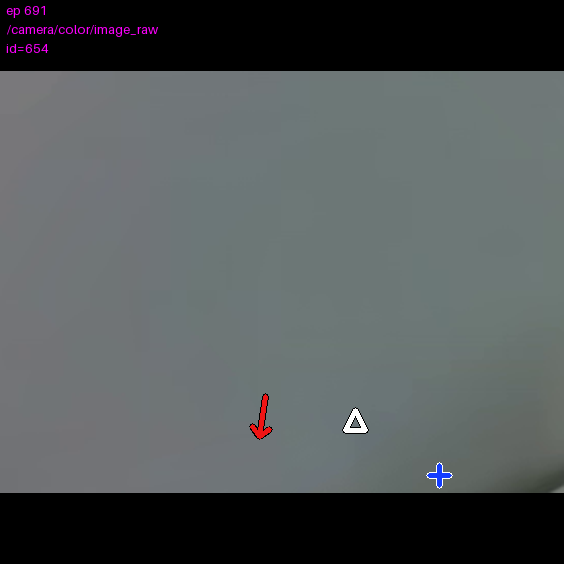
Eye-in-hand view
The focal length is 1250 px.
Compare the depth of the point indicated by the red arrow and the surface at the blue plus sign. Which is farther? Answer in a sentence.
As for the point indicated by the red arrow and the surface at the blue plus sign, the farther away is the surface at the blue plus sign.
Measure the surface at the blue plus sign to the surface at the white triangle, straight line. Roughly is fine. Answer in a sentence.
Measured point to point, the surface at the blue plus sign and the surface at the white triangle are 46 mm apart.
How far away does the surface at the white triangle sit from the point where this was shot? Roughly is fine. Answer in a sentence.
Measured from the camera, the surface at the white triangle is 331 mm away.
